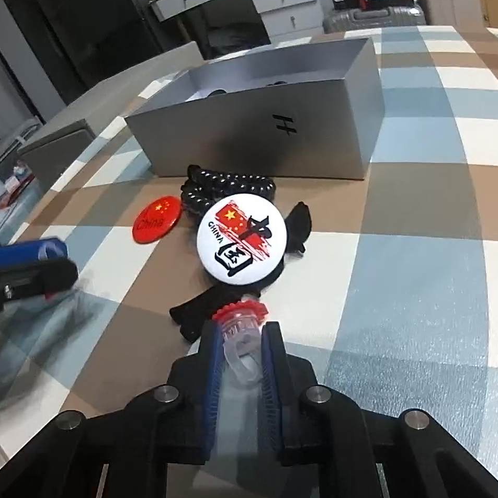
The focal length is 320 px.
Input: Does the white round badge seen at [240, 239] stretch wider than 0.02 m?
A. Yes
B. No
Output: A.
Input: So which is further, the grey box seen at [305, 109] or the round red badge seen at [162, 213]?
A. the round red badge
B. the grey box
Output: A.
